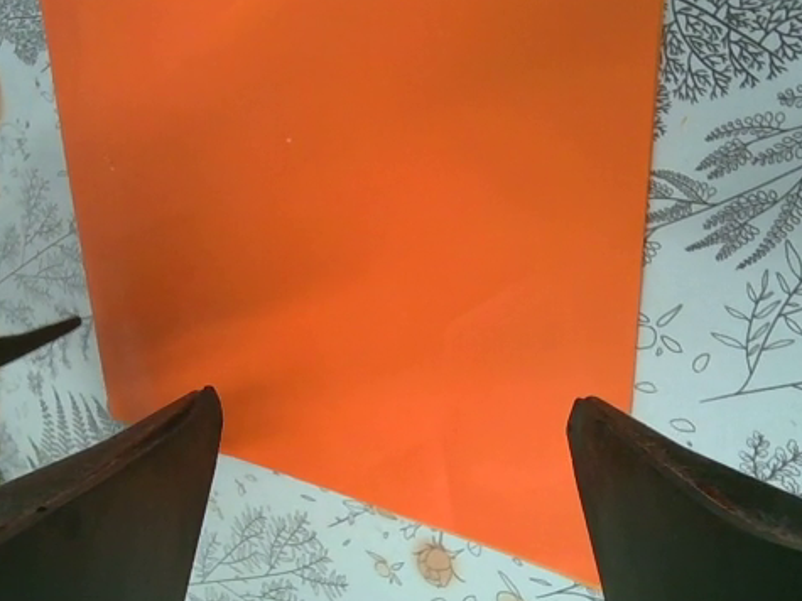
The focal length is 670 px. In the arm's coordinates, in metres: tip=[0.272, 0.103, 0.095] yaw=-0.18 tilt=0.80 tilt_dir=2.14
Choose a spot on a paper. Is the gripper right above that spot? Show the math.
Paper: at (357, 140)
Spot straight below the gripper: (543, 319)
Error right in the picture ≈ -0.073 m
Error up in the picture ≈ 0.053 m
Picture right, in the arm's axes = (cos(yaw), sin(yaw)) = (cos(-0.18), sin(-0.18)) = (0.984, -0.179)
Picture up, in the arm's axes = (-sin(yaw), cos(yaw)) = (0.179, 0.984)
Move = error right × picture right + error up × picture up = -0.073 × (0.984, -0.179) + 0.053 × (0.179, 0.984) = (-0.062, 0.065) m
New position = tip + move = (0.272, 0.103) + (-0.062, 0.065) = (0.210, 0.168) m
Length of the move = √((-0.062)² + 0.065²) = 0.090 m
Lined up (within 0.02 m)? 0.090 ≥ 0.02, so no
